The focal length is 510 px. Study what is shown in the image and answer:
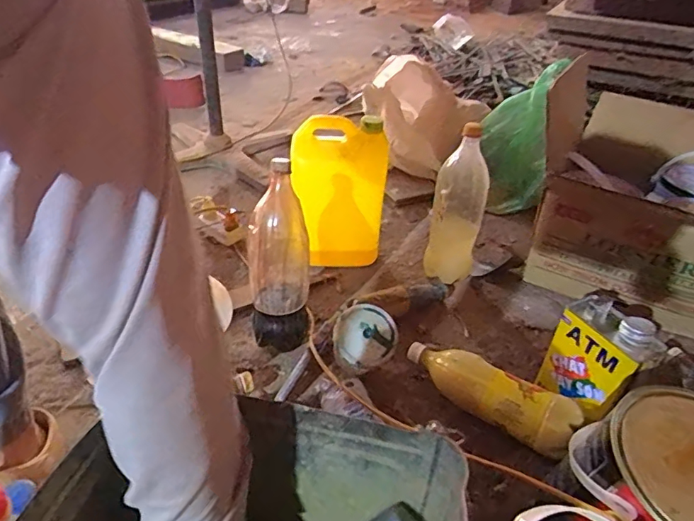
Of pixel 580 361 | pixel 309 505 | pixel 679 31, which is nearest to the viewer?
pixel 309 505

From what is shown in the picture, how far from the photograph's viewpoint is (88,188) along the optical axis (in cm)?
18.4

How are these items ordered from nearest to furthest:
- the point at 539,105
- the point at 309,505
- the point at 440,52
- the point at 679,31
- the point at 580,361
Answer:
the point at 309,505 → the point at 580,361 → the point at 539,105 → the point at 679,31 → the point at 440,52

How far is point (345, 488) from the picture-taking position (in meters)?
0.380

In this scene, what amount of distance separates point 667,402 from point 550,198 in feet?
1.549

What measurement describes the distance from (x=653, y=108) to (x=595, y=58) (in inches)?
30.50

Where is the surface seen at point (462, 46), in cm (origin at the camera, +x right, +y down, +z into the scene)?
(55.2, -102.7, 245.5)

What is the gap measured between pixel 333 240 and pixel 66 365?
0.508 m

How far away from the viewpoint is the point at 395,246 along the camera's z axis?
1.146 metres

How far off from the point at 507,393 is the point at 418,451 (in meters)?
0.406

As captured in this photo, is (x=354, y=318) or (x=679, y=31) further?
(x=679, y=31)

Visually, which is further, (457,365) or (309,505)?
(457,365)

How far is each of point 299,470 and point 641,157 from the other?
1109 mm

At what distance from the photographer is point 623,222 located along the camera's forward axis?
0.873 meters

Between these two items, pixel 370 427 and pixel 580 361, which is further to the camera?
pixel 580 361

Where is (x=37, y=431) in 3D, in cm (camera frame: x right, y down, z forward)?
(-38.5, 21.2, 63.6)

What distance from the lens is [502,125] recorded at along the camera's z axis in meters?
1.389

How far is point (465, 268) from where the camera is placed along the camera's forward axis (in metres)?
1.037

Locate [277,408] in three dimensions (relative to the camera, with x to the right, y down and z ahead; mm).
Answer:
(-47, 99, 345)

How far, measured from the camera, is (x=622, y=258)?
2.986ft

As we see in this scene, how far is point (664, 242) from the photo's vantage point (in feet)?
2.829

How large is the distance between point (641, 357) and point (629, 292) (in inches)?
12.51

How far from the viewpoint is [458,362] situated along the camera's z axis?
0.759 m
